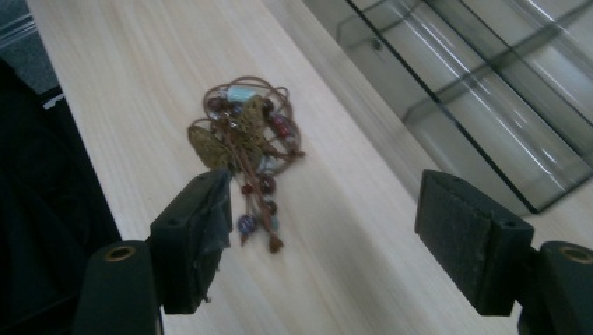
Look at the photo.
> Which is farther from the spot the photo was taken from, point (583, 240) or the box seen at (481, 91)?
the box seen at (481, 91)
> Which is farther from the spot the photo was taken from, point (320, 316) or point (505, 120)?
point (505, 120)
> Which is farther from the spot the photo was taken from, point (158, 134) or point (290, 246)?
point (158, 134)
> Point (361, 77) to the box seen at (481, 91), how far, in cm?
roughly 6.6 cm
> What's the distance to point (297, 208) from the camera position, in cm?
roughly 15.5 cm
> Point (320, 316) to point (158, 134), how far, in cm?
roughly 12.9 cm
